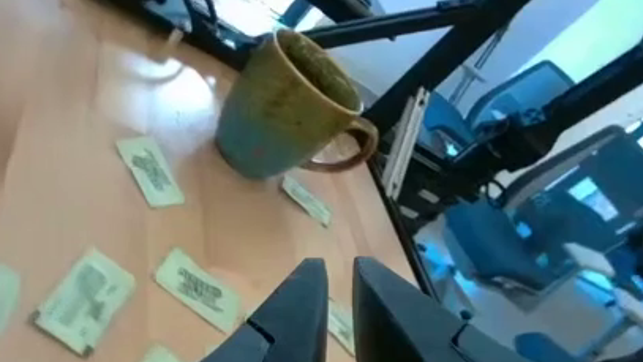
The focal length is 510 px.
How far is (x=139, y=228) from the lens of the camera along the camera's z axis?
13.11 inches

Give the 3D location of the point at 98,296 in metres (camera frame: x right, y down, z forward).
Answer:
(-0.126, 0.065, 0.276)

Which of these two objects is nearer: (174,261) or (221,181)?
(174,261)

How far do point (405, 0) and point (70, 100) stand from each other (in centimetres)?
294.1

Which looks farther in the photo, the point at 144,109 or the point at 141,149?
the point at 144,109

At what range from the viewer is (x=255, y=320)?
2.92 inches

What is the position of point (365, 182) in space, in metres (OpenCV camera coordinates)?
(0.054, 0.002, 0.654)

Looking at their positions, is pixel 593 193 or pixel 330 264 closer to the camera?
pixel 330 264

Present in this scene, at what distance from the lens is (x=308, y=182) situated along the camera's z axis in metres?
0.545

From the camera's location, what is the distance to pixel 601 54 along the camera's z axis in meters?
3.033

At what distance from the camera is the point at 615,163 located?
7.723 feet

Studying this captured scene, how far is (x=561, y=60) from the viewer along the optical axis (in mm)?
3084

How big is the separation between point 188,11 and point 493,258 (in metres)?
1.717

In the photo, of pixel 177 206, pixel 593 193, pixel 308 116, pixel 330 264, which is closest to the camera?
pixel 177 206

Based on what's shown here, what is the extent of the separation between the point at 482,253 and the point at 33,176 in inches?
75.27

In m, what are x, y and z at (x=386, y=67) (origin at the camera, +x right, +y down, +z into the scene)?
(0.244, -0.439, 2.017)

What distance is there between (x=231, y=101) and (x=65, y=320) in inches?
9.42

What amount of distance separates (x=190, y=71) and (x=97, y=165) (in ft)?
0.687

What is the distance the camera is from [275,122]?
1.362ft

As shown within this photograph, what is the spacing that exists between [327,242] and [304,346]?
425 mm

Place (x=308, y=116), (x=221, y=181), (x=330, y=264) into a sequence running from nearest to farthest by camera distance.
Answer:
(x=308, y=116), (x=221, y=181), (x=330, y=264)

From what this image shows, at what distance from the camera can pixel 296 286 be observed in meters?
0.088

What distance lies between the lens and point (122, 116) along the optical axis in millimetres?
398
